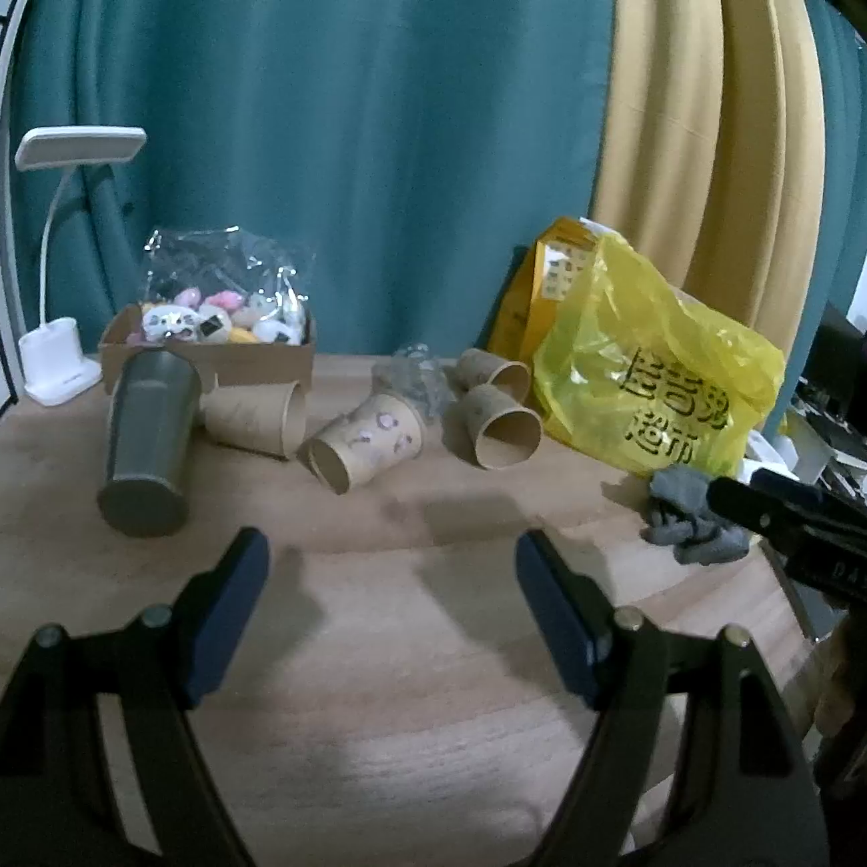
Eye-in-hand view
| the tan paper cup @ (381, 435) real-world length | 4 inches |
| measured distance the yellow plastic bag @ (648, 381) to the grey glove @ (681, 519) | 7 inches |
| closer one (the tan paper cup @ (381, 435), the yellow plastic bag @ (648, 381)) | the tan paper cup |
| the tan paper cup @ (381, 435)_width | 2 inches |
